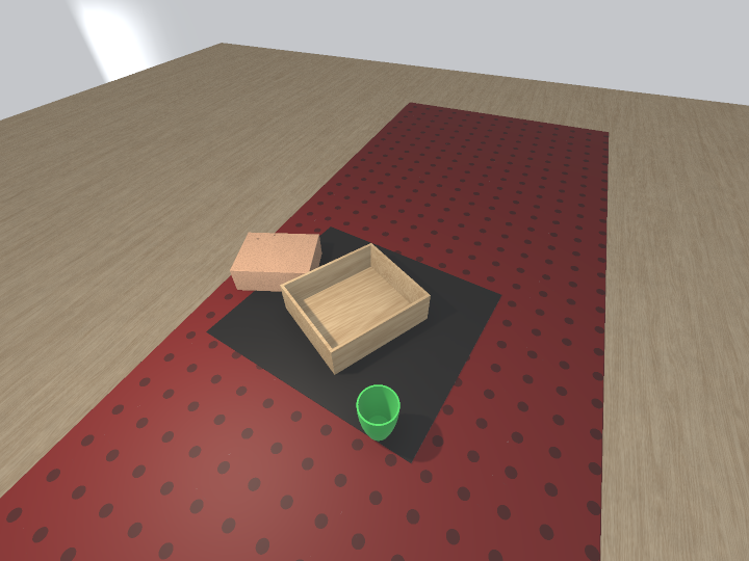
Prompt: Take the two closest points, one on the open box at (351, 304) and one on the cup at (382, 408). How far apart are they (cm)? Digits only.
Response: 8.9

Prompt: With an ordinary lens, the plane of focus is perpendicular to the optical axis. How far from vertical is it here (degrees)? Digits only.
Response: 45

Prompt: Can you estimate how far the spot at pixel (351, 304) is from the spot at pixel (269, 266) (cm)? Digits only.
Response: 18.1

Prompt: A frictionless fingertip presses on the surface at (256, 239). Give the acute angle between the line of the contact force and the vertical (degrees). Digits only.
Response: 0

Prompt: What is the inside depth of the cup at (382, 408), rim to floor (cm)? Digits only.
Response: 7.2

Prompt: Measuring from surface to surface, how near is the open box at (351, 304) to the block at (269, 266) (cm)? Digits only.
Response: 0.7

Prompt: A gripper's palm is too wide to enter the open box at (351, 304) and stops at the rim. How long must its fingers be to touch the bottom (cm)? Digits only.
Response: 6.1

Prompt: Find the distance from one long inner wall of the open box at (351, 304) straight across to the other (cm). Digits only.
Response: 17.5

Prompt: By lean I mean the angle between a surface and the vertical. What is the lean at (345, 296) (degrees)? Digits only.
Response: 90

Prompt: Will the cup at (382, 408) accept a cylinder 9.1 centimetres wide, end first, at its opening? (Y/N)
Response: N

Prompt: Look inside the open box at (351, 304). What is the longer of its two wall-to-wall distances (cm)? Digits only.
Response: 19.9

